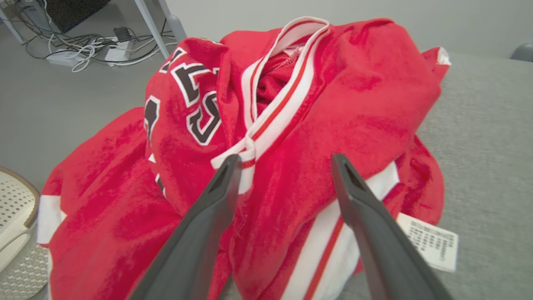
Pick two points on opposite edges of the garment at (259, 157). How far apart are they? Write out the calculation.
Physical span ≈ 28.7 cm
Edges: (66, 159), (432, 157)
Span in the image = √((432 - 66)² + (159 - 157)²) = 366 px
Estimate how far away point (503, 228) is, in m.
0.140
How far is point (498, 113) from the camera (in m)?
0.210
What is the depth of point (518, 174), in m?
0.164
